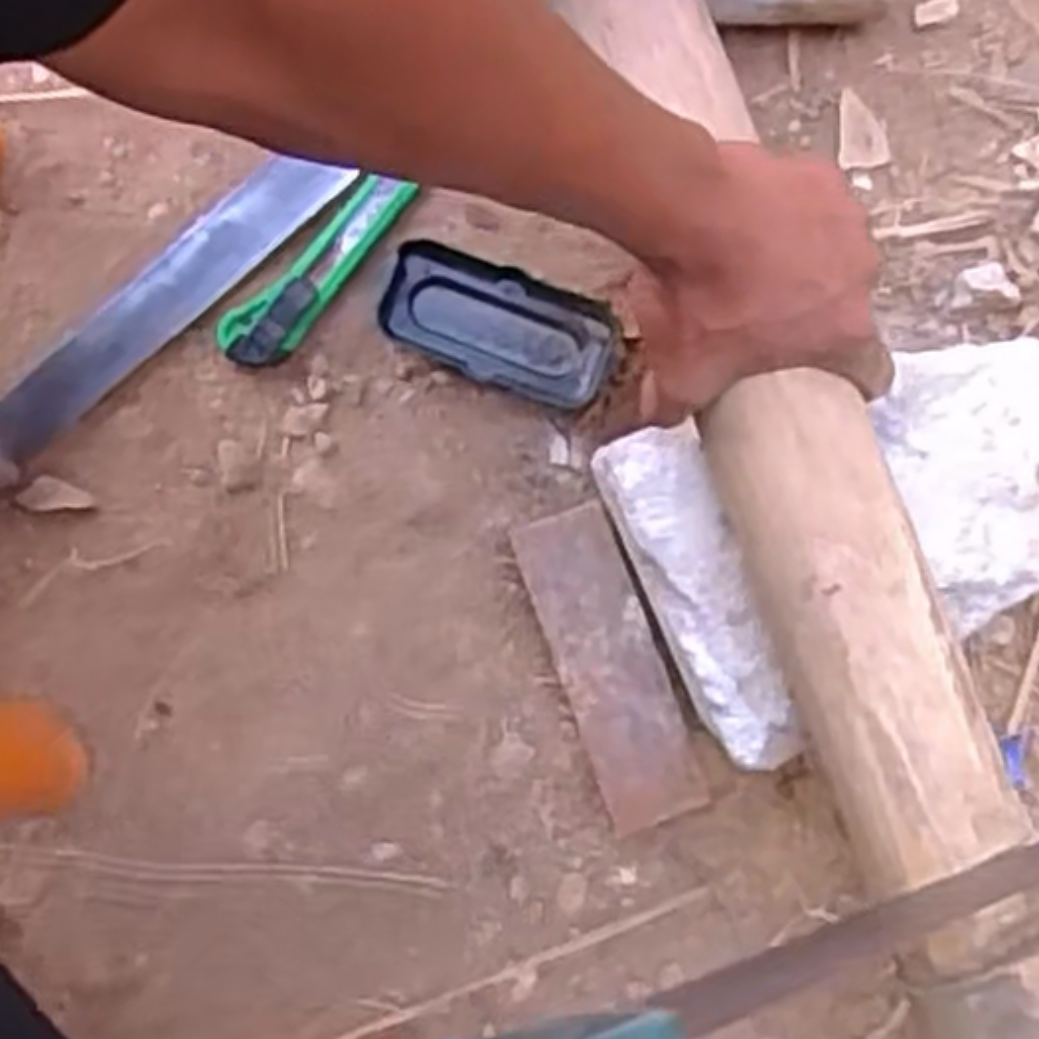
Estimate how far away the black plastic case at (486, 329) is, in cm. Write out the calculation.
Endpoints: (385, 282), (619, 375)
True span ≈ 11.6 cm
Span in the image = √((619 − 385)² + (375 − 282)²) = 252 px
Focal length ≈ 1420 px
Distance = focal length × true span ÷ span in the image = 1420 × 11.6 ÷ 252 = 65.4 cm
